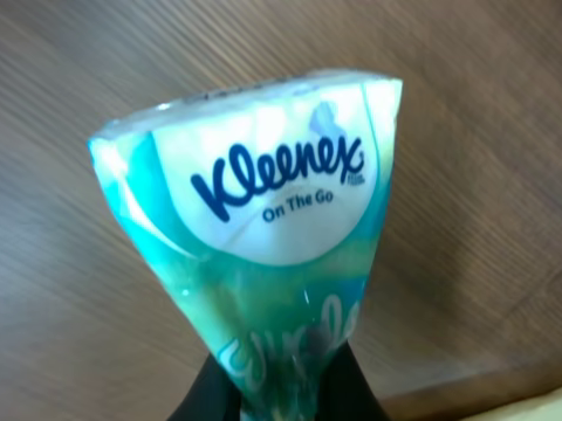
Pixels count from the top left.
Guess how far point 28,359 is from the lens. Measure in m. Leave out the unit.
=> 0.124
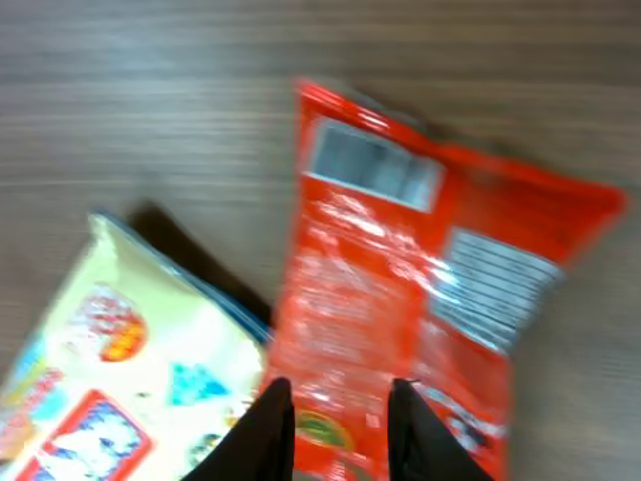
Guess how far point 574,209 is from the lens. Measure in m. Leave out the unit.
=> 0.160
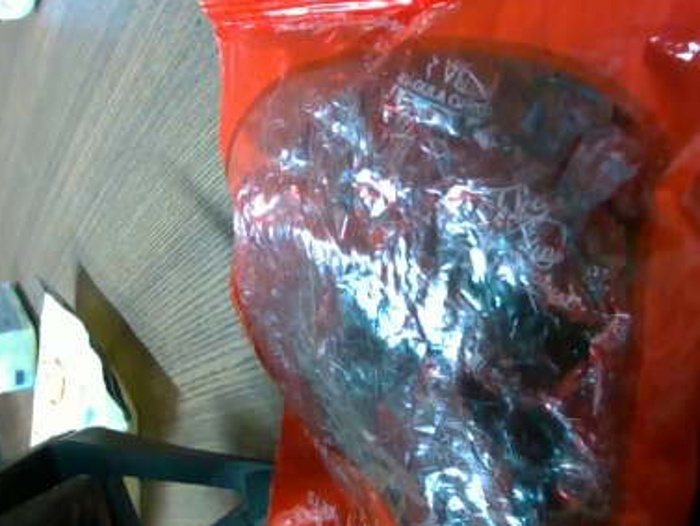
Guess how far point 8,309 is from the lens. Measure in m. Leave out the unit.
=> 0.450
